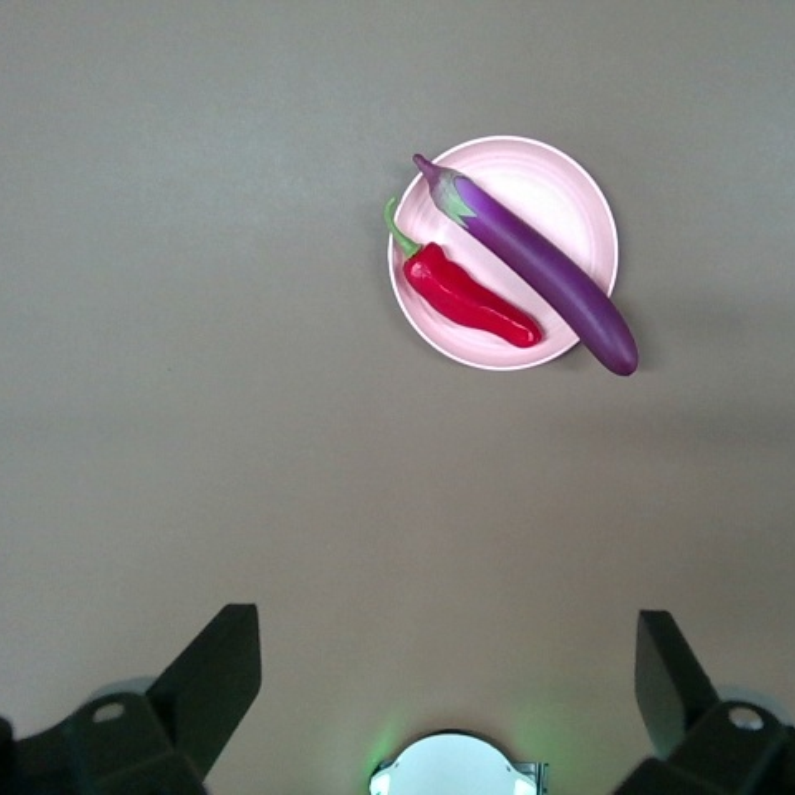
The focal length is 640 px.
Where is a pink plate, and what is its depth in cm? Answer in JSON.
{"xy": [534, 178], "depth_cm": 55.6}
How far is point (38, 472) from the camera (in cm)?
65.1
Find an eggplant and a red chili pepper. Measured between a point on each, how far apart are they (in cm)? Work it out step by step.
Eggplant: at (534, 257), depth ≈ 52.7 cm
Red chili pepper: at (441, 280), depth ≈ 54.6 cm
Gap across the image ≈ 7.9 cm
Depth gap = 54.6 - 52.7 = 1.9 cm
Distance = √(gap across the image² + depth gap²) = √(7.9² + 1.9²) = 8.1 cm
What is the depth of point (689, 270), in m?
0.581
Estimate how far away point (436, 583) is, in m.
0.673
